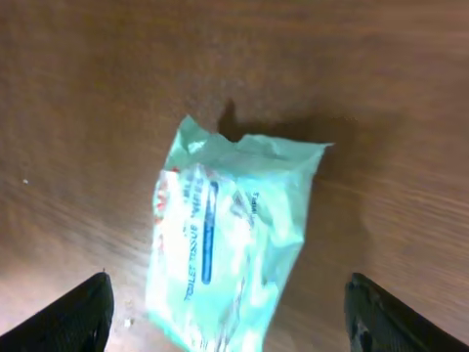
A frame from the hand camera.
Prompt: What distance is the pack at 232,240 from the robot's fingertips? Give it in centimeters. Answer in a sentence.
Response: The straight-line distance between the gripper tips and the pack at 232,240 is 4.0 cm.

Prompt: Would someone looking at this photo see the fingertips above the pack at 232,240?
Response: No.

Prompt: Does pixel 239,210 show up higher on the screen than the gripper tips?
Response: Yes.

